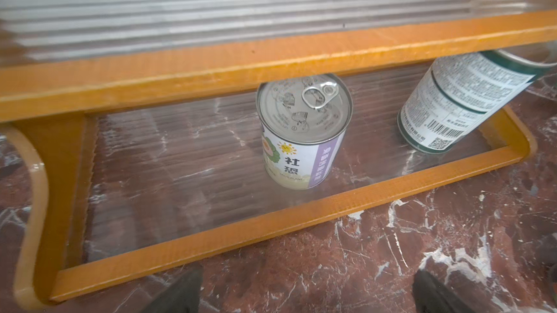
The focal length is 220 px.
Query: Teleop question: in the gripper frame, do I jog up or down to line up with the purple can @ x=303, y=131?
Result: up
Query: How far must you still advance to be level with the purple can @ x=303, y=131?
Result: ~0.087 metres
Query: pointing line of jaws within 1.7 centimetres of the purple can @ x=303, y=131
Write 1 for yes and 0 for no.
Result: 0
